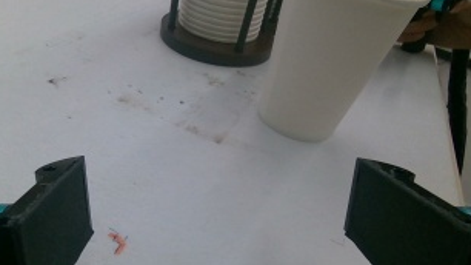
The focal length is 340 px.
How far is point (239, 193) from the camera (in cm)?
17.5
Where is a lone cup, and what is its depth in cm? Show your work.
Position in the image: (333, 59)
Edge pixels: (282, 10), (370, 75)
Size in pixels = √((370 - 282)² + (75 - 10)²) = 109 px
Real size ≈ 6.1 cm
Depth = focal length · real size / size in pixels = 340 · 6.1 / 109 = 19.0 cm
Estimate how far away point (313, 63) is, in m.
0.185
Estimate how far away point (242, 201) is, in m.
0.171
